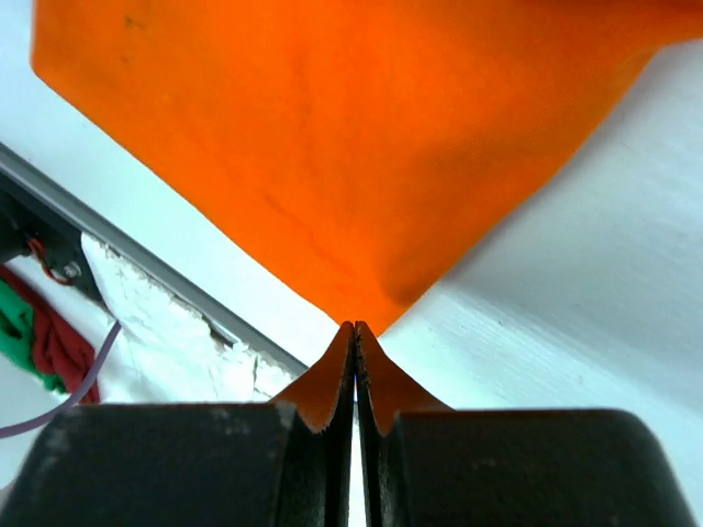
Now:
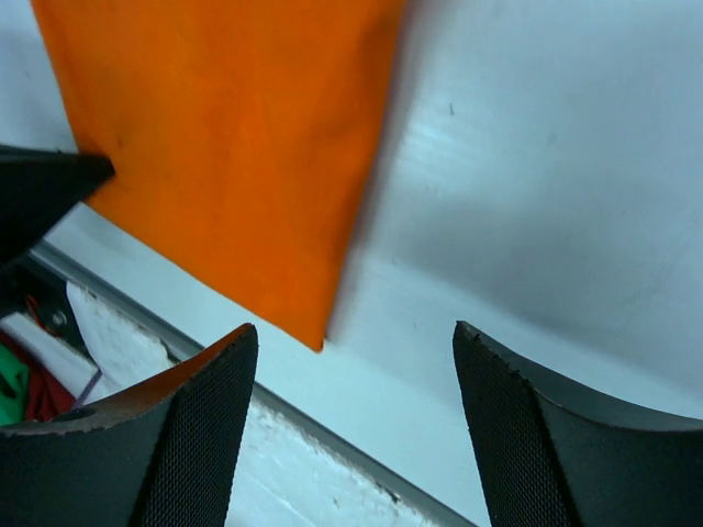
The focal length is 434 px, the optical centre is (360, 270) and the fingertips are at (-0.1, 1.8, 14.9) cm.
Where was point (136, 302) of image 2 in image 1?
[171, 267]
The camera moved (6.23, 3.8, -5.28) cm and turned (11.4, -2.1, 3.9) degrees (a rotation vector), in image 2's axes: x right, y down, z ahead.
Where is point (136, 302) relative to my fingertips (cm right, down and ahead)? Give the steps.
Match in image 1: (171, 267)
Lens distortion: small
Without the rotation = (171, 267) rotated by (-11.4, 2.1, -3.9) degrees = (189, 366)
Parallax in y = 366 - 302 = 64 px
Pixels from centre = 366 - 270 = 96 px
Depth = (focal length × move down - pixels from centre × move ahead) / parallax = (434 × 3.8 - 96 × (-5.28)) / 64 = (1649.2 - (-506.88)) / 64 = 2156.08 / 64 = 33.7 cm
Right of the camera ≈ -17.5 cm
Down from the camera ≈ 2.5 cm
Offset = (right, down, depth) - fingertips = (-17.5, 2.5, 33.7) - (-0.1, 1.8, 14.9) = (-17.4, 0.7, 18.8) cm
Is that point where the fingertips would close? no
